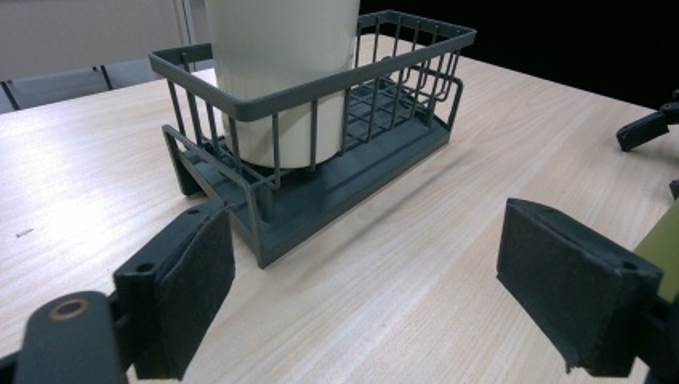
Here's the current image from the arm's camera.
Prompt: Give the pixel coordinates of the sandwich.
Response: I don't see a sandwich.

Prompt: Guess how far the basket at column 377, row 152 is from the lens. Use a full sentence.
Response: The z-distance from the camera to the basket at column 377, row 152 is 0.284 m.

Prompt: In this image, is pixel column 104, row 114 over 0.1 m away from the camera?
Response: yes

